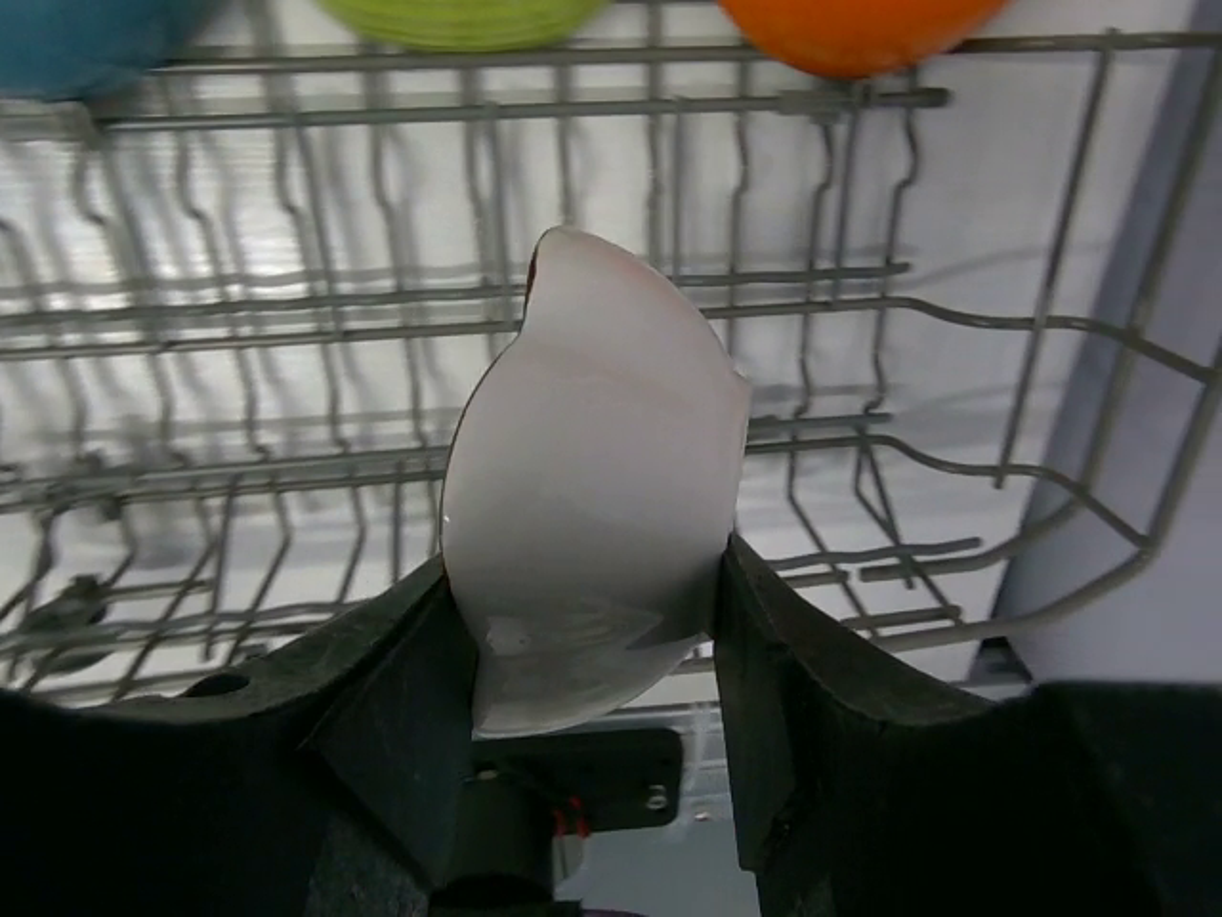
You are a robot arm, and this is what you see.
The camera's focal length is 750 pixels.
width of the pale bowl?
roughly 50 mm
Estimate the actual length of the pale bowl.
Probably 88 mm.
